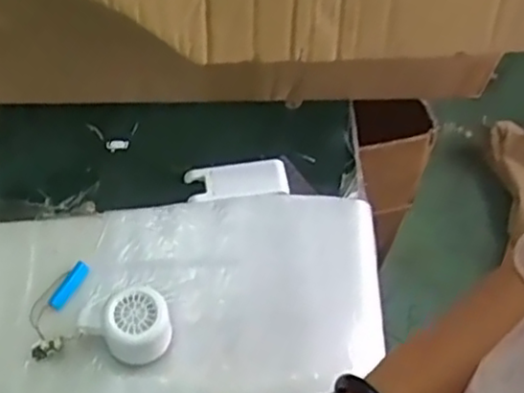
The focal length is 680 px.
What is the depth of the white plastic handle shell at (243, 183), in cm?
70.7
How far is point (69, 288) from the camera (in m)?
0.65
